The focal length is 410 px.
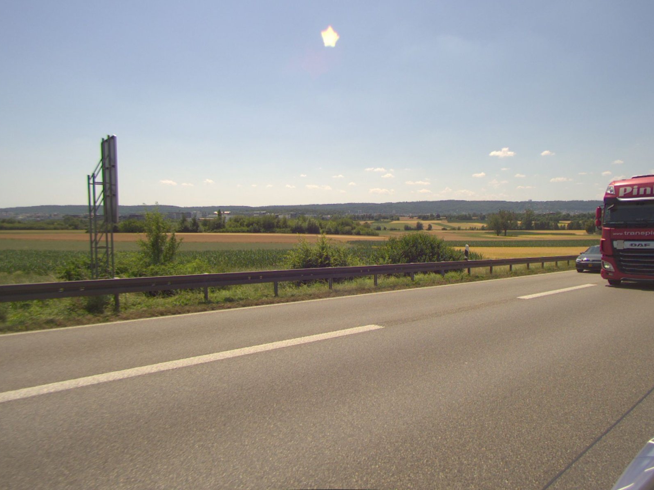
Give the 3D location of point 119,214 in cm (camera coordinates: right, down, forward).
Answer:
(-483, -68, 955)

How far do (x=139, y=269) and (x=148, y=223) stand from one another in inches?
63.2

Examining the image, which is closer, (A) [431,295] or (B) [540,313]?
(B) [540,313]

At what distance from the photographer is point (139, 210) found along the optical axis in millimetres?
13575

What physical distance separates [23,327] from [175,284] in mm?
2765

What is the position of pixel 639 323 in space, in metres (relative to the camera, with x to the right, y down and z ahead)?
(5.79, 1.39, 7.39)

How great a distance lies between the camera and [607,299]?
10.5 m

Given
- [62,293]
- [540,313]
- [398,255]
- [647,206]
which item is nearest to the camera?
[62,293]

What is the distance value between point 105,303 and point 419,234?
52.0 feet

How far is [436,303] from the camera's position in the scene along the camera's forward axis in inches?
392

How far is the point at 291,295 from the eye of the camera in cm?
1074

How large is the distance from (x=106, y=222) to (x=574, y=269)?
73.6 feet

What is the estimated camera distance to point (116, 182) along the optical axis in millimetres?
9461

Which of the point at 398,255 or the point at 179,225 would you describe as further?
the point at 398,255

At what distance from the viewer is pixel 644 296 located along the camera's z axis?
10897mm

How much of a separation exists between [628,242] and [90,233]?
1669 cm

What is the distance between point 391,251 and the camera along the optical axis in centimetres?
2045

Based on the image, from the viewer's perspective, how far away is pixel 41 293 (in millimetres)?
7599

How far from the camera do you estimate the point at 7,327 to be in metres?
7.02

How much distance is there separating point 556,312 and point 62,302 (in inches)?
402

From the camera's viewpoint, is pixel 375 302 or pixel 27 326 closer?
pixel 27 326

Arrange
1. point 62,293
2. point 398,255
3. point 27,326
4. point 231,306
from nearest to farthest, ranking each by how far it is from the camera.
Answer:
point 27,326 → point 62,293 → point 231,306 → point 398,255

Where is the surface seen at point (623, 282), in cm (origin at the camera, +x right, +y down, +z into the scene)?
(1110, 135, 1497)
